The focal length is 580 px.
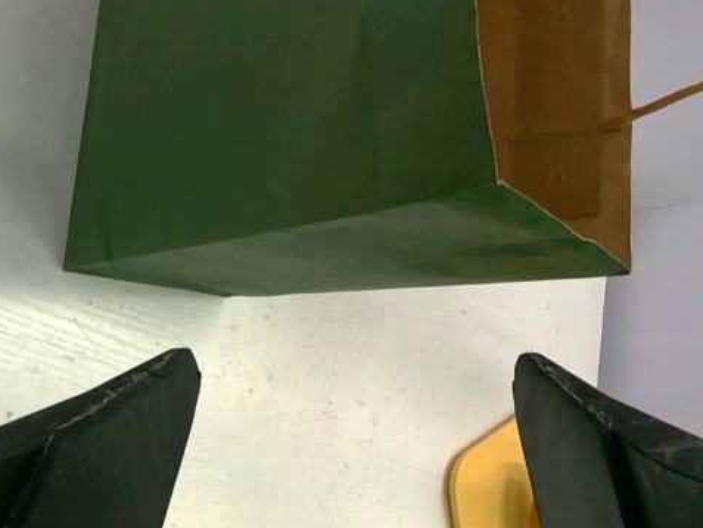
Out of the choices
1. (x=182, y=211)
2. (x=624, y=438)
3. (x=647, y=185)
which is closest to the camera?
(x=624, y=438)

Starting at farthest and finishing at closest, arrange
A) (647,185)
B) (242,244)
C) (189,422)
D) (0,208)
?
(647,185) → (0,208) → (242,244) → (189,422)

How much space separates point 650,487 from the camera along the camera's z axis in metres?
0.072

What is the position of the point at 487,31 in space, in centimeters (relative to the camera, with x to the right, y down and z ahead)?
(6.5, -11.1, 28.0)

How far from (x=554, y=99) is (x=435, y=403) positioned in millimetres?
388

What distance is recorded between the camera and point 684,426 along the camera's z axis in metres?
0.838

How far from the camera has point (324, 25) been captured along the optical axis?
0.641 feet

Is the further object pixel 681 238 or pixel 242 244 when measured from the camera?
pixel 681 238

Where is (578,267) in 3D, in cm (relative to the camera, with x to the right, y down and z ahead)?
(8.7, 0.1, 21.8)

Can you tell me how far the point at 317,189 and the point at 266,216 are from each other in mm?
27

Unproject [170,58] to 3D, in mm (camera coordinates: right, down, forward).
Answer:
(-83, -94, 273)

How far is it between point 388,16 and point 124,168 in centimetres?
17.2

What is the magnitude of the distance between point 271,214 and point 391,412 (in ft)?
1.188

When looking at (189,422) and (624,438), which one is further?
(189,422)

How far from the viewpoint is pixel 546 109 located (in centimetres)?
25.4

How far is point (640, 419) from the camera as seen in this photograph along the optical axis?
9.3 cm

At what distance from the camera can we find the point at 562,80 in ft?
0.823

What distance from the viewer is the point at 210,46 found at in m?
0.249

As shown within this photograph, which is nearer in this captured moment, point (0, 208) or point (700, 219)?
point (0, 208)

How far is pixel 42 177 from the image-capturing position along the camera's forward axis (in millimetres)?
328

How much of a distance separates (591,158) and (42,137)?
287 millimetres

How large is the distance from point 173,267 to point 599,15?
226mm

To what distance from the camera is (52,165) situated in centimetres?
33.2
